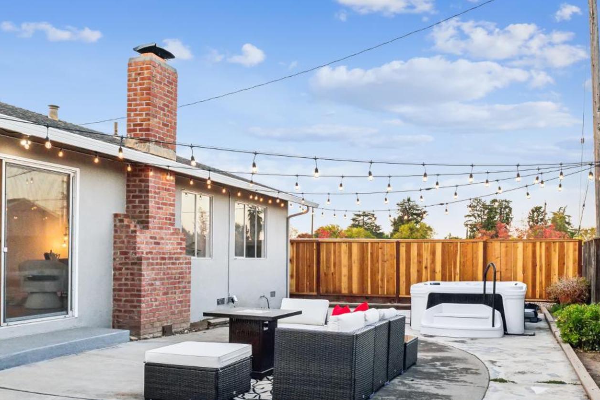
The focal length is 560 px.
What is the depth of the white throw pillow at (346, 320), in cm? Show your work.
Edges: (327, 326), (365, 319)
Physical size ≈ 31.3 cm
Size in pixels = sqrt((365 - 327)^2 + (326 - 319)^2) = 39 px
Depth = focal length * physical size / size in pixels = 560 * 31.3 / 39 = 449.4 cm
